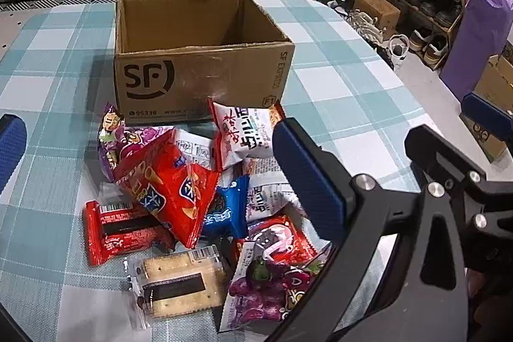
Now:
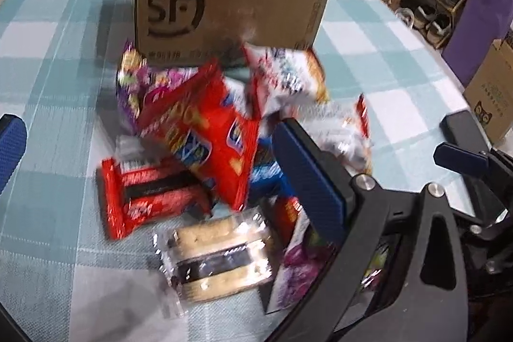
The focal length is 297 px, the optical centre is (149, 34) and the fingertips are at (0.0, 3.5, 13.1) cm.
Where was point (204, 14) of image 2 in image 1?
[175, 79]
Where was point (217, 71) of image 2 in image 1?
[174, 136]
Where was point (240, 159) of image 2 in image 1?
[193, 207]
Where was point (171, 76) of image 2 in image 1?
[145, 135]
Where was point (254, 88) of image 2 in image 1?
[218, 143]
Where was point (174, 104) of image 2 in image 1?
[140, 162]
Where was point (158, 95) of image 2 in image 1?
[131, 151]
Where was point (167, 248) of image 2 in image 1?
[136, 274]
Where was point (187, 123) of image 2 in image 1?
[147, 179]
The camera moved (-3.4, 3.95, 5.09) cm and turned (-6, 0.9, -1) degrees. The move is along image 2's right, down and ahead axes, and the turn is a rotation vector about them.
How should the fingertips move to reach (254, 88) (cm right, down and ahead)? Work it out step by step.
Match in image 1: (218, 143)
Lens distortion: small
Without the rotation = (218, 143) rotated by (6, -0.9, 1) degrees = (209, 110)
Disparity in x = 209 - 254 = -45 px
Pixels from centre = 209 - 149 = 60 px
Depth = (focal length · move right - pixels from centre · move ahead) / disparity = (297 · (-3.4) - 60 · 5.09) / (-45) = (-1009.8 - 305.4) / (-45) = -1315.2 / (-45) = 29.2 cm
Right of the camera ≈ 10.9 cm
Down from the camera ≈ 5.6 cm
Offset = (right, down, depth) - fingertips = (10.9, 5.6, 29.2) - (0.0, 3.5, 13.1) = (10.9, 2.1, 16.1) cm
Between the fingers? no
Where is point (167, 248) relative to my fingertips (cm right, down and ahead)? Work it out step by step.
Match in image 1: (136, 274)
Lens distortion: too large to triangulate
Depth ≈ 19.0 cm
Right of the camera ≈ 1.4 cm
Down from the camera ≈ 16.9 cm
Offset = (right, down, depth) - fingertips = (1.4, 16.9, 19.0) - (0.0, 3.5, 13.1) = (1.4, 13.4, 5.9) cm
Between the fingers? no
